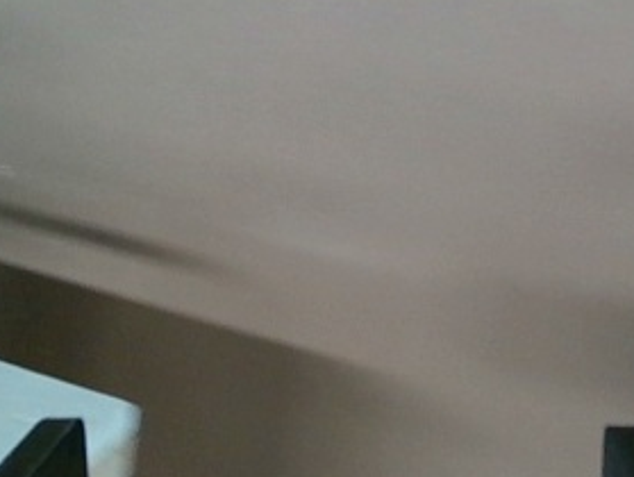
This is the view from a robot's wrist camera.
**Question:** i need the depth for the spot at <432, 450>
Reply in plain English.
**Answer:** Depth: 38.8 cm.

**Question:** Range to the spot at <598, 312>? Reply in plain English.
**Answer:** Approximately 34.2 cm.

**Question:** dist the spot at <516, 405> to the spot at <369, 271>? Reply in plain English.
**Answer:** Just about 8.2 cm.

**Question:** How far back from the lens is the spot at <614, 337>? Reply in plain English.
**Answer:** Its depth is about 34.3 cm.

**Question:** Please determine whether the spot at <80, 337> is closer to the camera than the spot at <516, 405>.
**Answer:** No

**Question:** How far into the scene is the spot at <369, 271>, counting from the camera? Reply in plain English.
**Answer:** It's 37.4 cm away.

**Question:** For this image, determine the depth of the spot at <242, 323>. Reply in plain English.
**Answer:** The depth is 40.4 cm.

